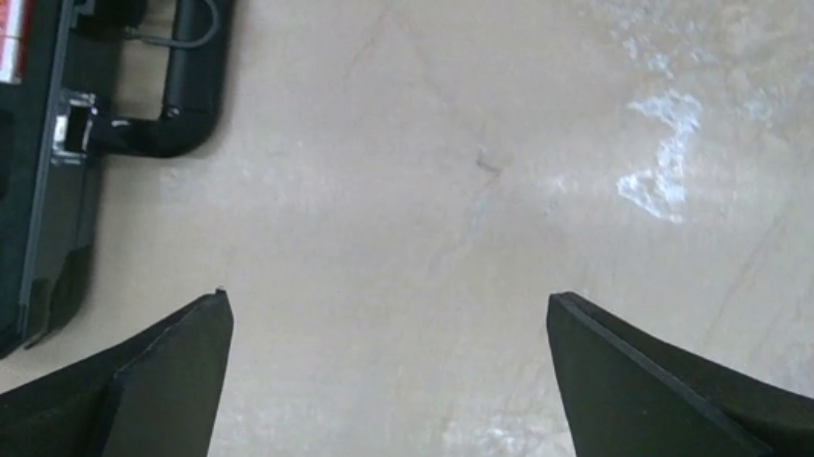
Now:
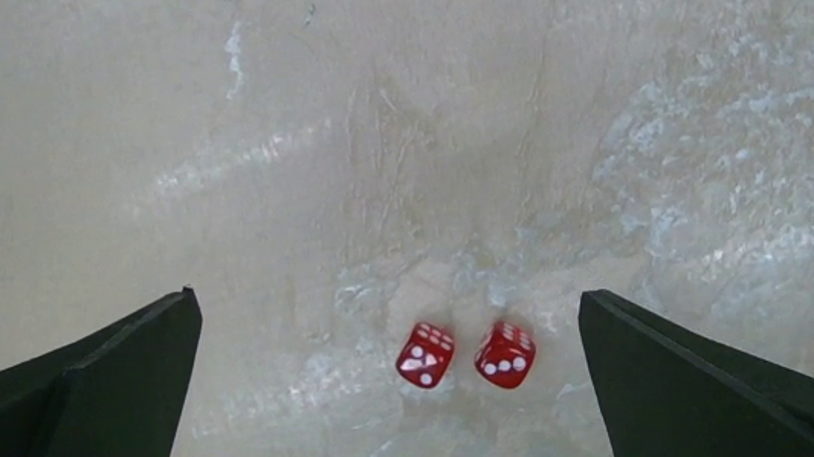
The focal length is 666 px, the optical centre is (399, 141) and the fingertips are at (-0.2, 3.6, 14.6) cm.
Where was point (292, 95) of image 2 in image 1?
[511, 263]
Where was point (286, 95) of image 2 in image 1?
[506, 260]
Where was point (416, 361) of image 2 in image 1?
out of view
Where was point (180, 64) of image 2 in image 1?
[428, 204]
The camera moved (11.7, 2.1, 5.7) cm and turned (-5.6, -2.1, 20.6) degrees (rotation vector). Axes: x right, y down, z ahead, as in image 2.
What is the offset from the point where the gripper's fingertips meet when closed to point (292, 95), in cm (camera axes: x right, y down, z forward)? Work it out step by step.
In image 1: (511, 263)
Lens distortion: small
With the camera's turn undone = (511, 263) rotated by (5.6, 2.1, -20.6) degrees = (559, 148)
Parallax in x = 559 - 292 = 267 px
Pixels from centre = 559 - 399 = 160 px
Depth = (focal length * move right - pixels from centre * move ahead) / parallax = (666 * 11.7 - 160 * 5.7) / 267 = (7792.2 - 912) / 267 = 6880.2 / 267 = 25.8 cm
Right of the camera = (x - centre x) * depth / focal length = (292 - 399) * 25.8 / 666 = -4.1 cm
Down from the camera = (y - centre y) * depth / focal length = (95 - 141) * 25.8 / 666 = -1.8 cm
From the fingertips = (right, down, depth) - fingertips = (-4.1, -1.8, 25.8) - (-0.2, 3.6, 14.6) = (-3.9, -5.4, 11.2) cm
Would closing now pinch that exact spot? no
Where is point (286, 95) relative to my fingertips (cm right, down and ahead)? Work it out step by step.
In image 1: (506, 260)
Lens distortion: small
With the camera's turn undone = (506, 260) rotated by (5.6, 2.1, -20.6) degrees = (553, 147)
Parallax in x = 553 - 286 = 267 px
Pixels from centre = 553 - 399 = 154 px
Depth = (focal length * move right - pixels from centre * move ahead) / parallax = (666 * 11.7 - 154 * 5.7) / 267 = (7792.2 - 877.8) / 267 = 6914.4 / 267 = 25.9 cm
Right of the camera = (x - centre x) * depth / focal length = (286 - 399) * 25.9 / 666 = -4.4 cm
Down from the camera = (y - centre y) * depth / focal length = (95 - 141) * 25.9 / 666 = -1.8 cm
From the fingertips = (right, down, depth) - fingertips = (-4.4, -1.8, 25.9) - (-0.2, 3.6, 14.6) = (-4.2, -5.4, 11.3) cm
Would closing now pinch that exact spot? no
